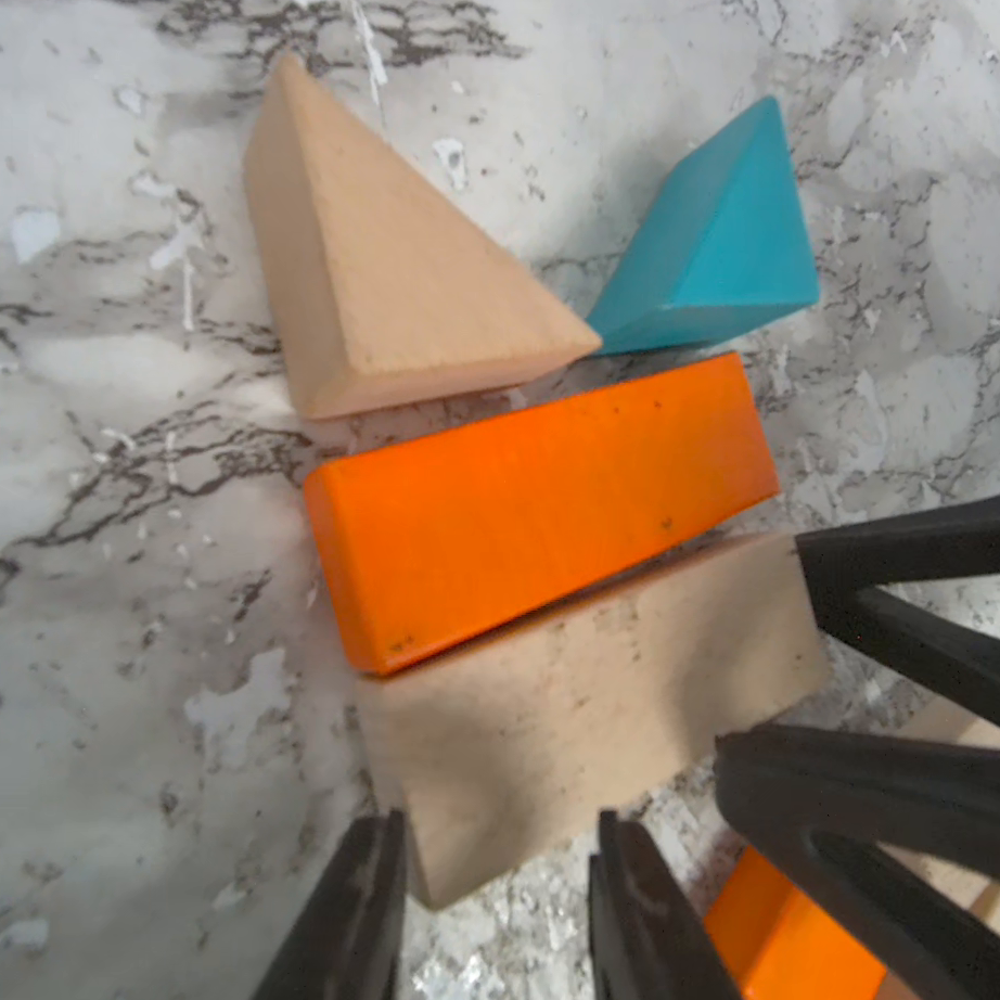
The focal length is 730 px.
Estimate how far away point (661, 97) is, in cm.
17.0
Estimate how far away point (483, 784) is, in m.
0.104
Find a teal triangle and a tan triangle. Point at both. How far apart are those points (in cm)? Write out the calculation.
Teal triangle: at (715, 270), depth: about 12.5 cm
Tan triangle: at (411, 310), depth: about 9.6 cm
Offset across the image: about 5.0 cm
Depth offset = 12.5 - 9.6 = 2.9 cm
Distance = sqrt(offset across the image^2 + depth offset^2) = sqrt(5.0^2 + 2.9^2) = 5.8 cm
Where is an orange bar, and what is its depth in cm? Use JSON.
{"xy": [484, 518], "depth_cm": 11.2}
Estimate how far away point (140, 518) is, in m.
0.102
